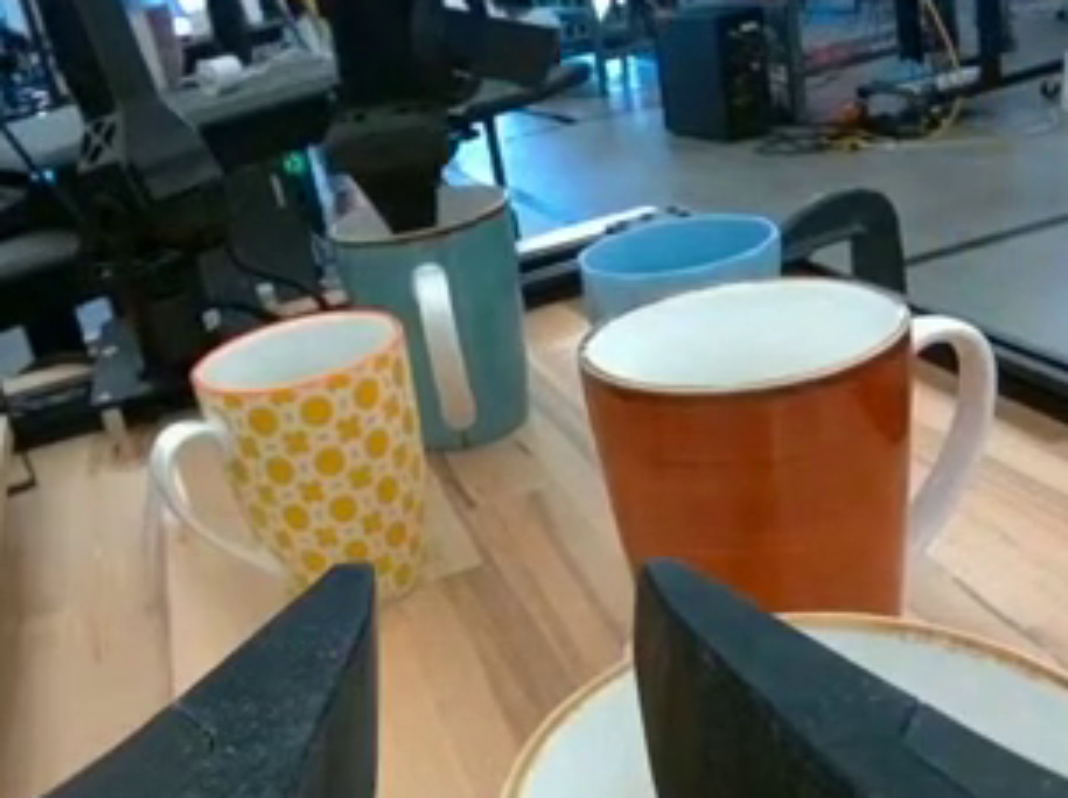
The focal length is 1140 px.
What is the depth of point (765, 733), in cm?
7.7
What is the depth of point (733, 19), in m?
4.251
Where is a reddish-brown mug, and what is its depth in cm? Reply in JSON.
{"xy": [744, 372], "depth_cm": 30.9}
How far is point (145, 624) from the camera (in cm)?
49.2
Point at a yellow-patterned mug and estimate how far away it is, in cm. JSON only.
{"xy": [306, 421], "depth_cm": 42.1}
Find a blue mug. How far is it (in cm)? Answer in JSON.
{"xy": [719, 257], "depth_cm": 50.8}
